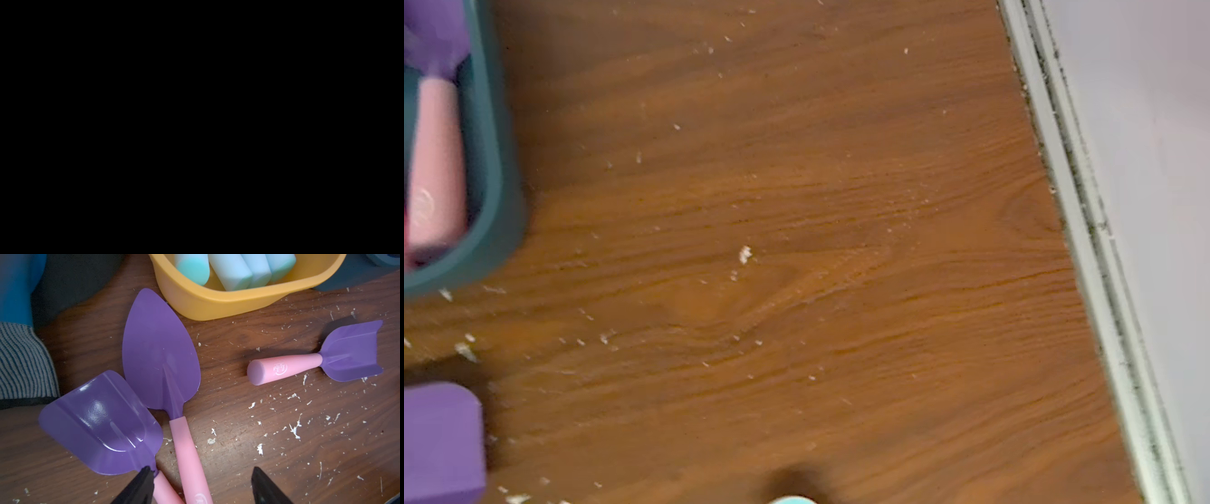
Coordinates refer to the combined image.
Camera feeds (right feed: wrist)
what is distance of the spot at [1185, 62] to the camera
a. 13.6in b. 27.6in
a. 13.6in
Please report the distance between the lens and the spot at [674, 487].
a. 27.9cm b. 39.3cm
b. 39.3cm
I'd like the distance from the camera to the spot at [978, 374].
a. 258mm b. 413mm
b. 413mm
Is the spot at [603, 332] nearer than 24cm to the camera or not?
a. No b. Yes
a. No
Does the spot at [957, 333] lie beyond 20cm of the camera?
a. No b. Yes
b. Yes
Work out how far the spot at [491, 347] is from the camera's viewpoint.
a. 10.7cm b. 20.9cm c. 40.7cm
c. 40.7cm
